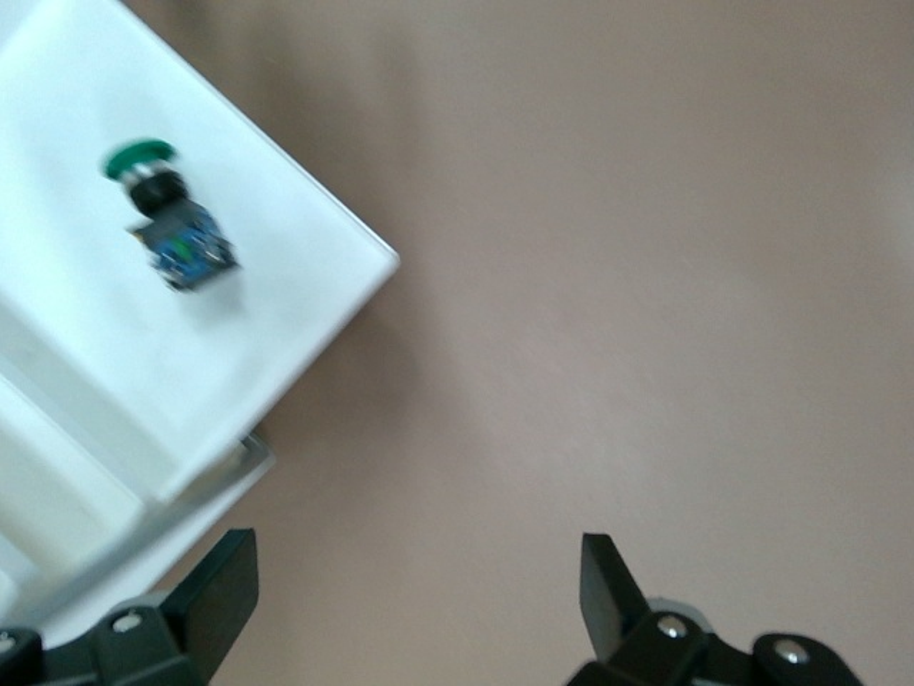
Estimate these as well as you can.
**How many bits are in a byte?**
Eight

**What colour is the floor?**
Beige-brown

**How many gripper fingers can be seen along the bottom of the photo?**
Two

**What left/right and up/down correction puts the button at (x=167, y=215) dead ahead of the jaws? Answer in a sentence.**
Move the gripper 14.8 centimetres to the left and 11.4 centimetres up.

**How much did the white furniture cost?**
The photo can't show what the white furniture cost.

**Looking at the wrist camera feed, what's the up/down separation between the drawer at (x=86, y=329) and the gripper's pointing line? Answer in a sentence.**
That's 4.9 centimetres up, gripper frame.

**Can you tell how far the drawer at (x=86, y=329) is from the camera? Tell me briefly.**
Around 34.2 centimetres.

